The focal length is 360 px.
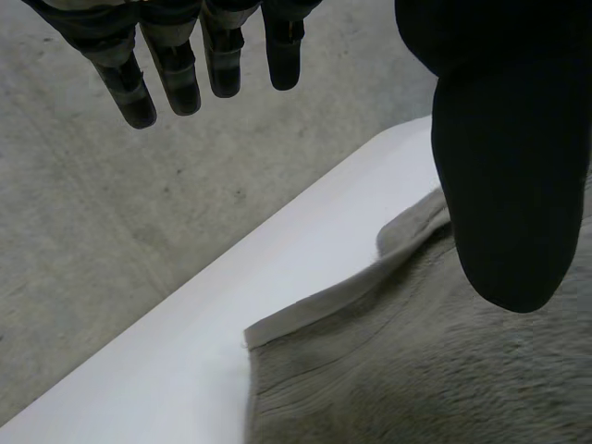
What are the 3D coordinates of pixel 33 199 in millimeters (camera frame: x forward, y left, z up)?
(514, 376, 37)

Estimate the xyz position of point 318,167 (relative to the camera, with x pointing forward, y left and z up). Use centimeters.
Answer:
(80.6, -4.8, 12.7)

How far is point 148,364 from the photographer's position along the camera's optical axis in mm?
444

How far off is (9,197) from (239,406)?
443 millimetres

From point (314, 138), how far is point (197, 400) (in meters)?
0.599

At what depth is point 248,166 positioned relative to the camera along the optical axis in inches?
27.87

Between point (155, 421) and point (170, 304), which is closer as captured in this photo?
point (155, 421)

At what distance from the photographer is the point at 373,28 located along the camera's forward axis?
910 mm

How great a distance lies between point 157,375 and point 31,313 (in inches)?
9.55

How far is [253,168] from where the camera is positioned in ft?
2.343

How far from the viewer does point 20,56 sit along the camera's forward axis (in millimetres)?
509

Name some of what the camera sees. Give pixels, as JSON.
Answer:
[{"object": "towel", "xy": [416, 369]}]

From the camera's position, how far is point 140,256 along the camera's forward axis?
1.948ft

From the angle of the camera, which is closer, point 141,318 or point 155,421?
point 155,421

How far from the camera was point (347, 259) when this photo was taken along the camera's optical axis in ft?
1.439

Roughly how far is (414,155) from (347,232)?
0.229 metres

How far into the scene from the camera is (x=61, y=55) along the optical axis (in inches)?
21.09

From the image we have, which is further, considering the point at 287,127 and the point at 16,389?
the point at 287,127
